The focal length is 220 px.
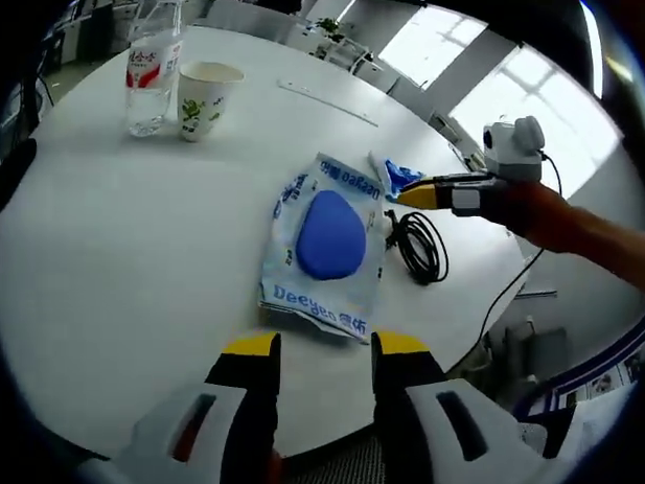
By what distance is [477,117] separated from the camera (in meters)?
1.865

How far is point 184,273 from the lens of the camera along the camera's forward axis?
0.456ft

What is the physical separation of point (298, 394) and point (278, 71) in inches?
24.63

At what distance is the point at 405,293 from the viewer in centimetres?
24.7

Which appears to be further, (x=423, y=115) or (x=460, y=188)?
(x=423, y=115)

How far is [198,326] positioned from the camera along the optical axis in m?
0.127

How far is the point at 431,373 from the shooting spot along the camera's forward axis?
0.068 m

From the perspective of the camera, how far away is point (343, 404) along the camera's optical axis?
146mm

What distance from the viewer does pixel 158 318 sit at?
11.3 cm

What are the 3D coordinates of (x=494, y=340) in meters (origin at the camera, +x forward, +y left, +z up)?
(1.669, -1.857, -1.079)

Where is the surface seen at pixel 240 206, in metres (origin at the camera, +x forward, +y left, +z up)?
(0.194, 0.076, 0.033)

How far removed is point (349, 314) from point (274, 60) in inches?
27.05

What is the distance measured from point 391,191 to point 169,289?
325 mm

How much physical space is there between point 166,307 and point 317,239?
142 mm

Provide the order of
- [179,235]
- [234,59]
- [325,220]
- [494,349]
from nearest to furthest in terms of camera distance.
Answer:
[179,235] → [325,220] → [234,59] → [494,349]

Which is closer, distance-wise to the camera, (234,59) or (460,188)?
(460,188)

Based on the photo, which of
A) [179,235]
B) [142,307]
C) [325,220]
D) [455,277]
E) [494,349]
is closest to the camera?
[142,307]

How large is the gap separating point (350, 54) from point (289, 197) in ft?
11.097

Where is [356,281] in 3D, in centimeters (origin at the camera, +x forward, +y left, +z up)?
(21.4, -3.4, -3.9)

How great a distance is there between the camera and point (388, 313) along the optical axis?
8.62 inches

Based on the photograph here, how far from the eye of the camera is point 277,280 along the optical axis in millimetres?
165

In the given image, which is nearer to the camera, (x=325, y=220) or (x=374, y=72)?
(x=325, y=220)

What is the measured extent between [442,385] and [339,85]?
0.782 m
